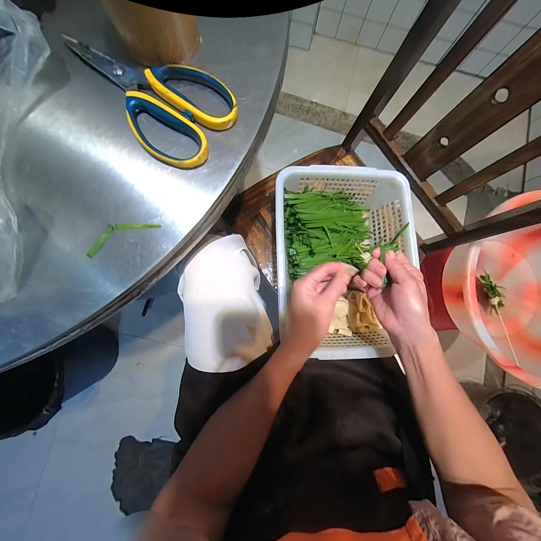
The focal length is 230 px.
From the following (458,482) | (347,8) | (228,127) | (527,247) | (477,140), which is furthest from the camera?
(347,8)

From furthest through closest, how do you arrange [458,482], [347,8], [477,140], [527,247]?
1. [347,8]
2. [527,247]
3. [477,140]
4. [458,482]

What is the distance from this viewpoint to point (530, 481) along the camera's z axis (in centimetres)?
74.8

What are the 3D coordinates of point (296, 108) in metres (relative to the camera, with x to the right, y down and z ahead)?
(0.116, -0.724, 1.020)

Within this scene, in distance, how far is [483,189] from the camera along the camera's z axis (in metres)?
1.03

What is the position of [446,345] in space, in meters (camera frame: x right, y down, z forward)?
(0.710, 0.302, 0.922)

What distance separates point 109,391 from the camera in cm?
86.8

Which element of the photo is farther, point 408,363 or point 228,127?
point 408,363

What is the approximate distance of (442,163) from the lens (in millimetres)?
423

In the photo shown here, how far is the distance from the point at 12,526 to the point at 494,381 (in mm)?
1870

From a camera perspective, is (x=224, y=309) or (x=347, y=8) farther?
(x=347, y=8)

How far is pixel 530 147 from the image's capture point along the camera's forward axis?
1.031 ft

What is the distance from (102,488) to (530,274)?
163.7cm

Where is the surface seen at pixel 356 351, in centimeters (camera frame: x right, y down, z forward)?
(15.3, 14.5, 40.7)

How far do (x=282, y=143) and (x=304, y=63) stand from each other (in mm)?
349

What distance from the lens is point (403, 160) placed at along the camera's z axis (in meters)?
0.47

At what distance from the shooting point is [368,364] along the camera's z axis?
45.5cm

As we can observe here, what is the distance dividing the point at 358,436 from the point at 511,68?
52.5cm

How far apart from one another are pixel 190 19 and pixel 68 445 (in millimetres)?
1289

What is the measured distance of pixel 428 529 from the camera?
0.682ft

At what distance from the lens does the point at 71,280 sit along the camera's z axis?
0.22 metres

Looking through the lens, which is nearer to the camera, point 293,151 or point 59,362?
point 59,362

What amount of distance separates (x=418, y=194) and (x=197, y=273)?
1.586 feet
